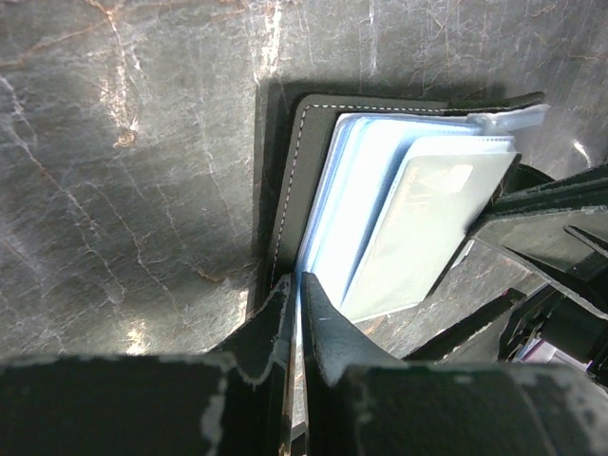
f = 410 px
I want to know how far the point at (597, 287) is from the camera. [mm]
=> It's roughly 186 millimetres from the lens.
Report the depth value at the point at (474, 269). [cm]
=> Close to 28.3 centimetres.
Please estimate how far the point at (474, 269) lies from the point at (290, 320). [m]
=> Best guess: 0.222 metres.
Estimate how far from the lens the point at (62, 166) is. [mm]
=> 87 millimetres.
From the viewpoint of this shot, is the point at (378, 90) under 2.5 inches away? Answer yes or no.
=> no
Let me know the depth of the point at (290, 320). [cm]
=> It's roughly 9.7 centimetres from the lens.
